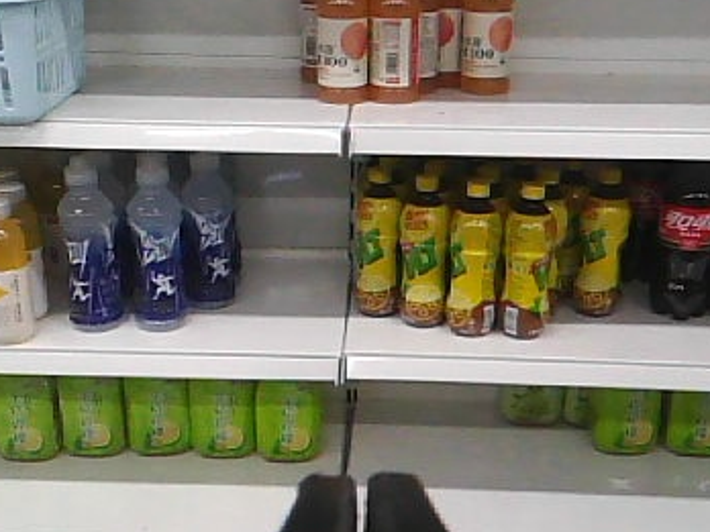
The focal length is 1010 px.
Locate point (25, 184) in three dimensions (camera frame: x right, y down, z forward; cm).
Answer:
(-39.7, -9.8, 122.7)

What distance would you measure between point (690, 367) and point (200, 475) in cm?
63.6

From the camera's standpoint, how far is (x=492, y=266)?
4.252 feet

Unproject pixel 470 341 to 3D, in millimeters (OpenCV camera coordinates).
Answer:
(149, 99, 1307)

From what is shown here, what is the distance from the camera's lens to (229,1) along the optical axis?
57.53 inches

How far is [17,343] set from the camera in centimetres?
115.6

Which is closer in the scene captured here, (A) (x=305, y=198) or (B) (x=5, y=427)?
(B) (x=5, y=427)

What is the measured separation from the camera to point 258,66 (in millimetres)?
1492

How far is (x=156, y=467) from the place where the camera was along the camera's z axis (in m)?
1.32

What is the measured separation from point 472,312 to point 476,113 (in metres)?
0.33

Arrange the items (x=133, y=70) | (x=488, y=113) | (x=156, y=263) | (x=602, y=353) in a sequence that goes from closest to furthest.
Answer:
(x=488, y=113) < (x=156, y=263) < (x=602, y=353) < (x=133, y=70)

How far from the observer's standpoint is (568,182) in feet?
4.43

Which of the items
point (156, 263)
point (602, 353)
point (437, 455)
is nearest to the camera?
point (156, 263)

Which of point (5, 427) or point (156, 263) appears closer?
point (156, 263)

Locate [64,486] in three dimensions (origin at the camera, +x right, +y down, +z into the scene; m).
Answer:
(-0.371, 0.282, 1.290)

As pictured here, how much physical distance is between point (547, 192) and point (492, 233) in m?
0.09

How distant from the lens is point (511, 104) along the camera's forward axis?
1.11 meters

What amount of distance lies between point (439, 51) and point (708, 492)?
75.6 centimetres

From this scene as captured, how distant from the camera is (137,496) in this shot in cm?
127.8

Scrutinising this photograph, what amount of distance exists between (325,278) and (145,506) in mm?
371

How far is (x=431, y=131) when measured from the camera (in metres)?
1.02

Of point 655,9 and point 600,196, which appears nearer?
point 600,196

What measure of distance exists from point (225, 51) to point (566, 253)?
1.872ft
